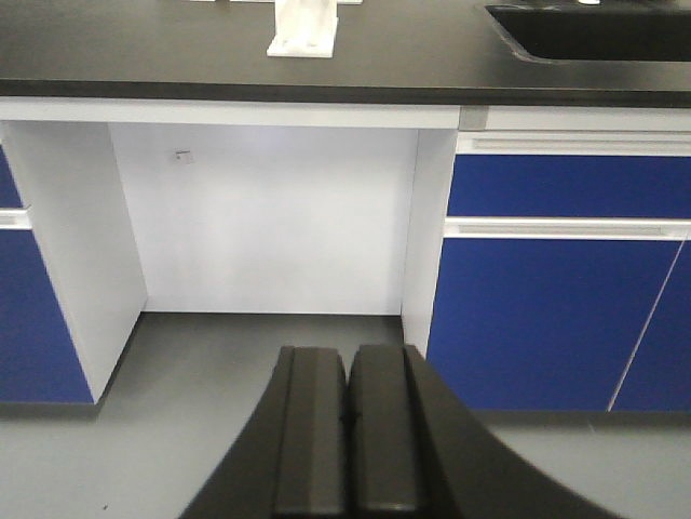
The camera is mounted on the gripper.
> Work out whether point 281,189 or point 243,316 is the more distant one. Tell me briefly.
Of point 281,189 and point 243,316, the one with the larger depth is point 243,316.
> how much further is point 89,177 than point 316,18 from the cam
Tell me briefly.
The distance from the camera to point 89,177 exceeds that to point 316,18 by 22.7 cm.
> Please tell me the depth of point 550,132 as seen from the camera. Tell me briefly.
The estimated depth of point 550,132 from the camera is 77.6 cm.
